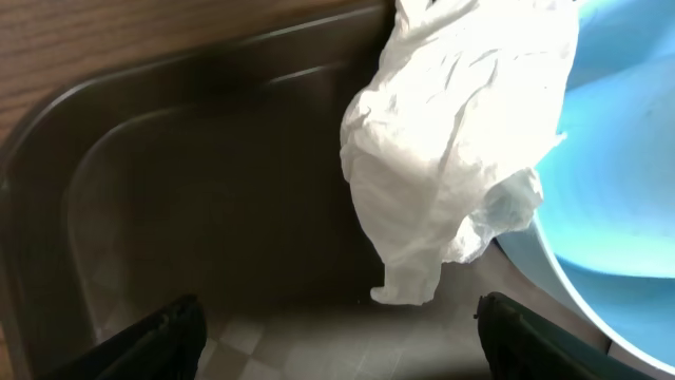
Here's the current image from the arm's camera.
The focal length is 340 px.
<question>Which way should I jog the tool to line it up with the light-blue cup, left or right?
A. right
B. left</question>
<answer>A</answer>
<question>What's the planar correction from the current tool axis to the dark brown serving tray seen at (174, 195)?
A. 60 millimeters to the left, 16 millimeters up
B. 60 millimeters to the right, 16 millimeters up</question>
<answer>A</answer>
<question>Verify: TCP axis passes within 30 millimeters of the white tissue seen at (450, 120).
A. No
B. Yes</question>
<answer>A</answer>
<question>How much approach distance remains between the fingertips and the dark brown serving tray?
A. 40 millimeters
B. 20 millimeters</question>
<answer>A</answer>
<question>In the direction the fingers point, how far is the light-blue cup ahead of the jaws?
A. 39 millimeters
B. 22 millimeters
C. 7 millimeters
D. 12 millimeters</question>
<answer>B</answer>
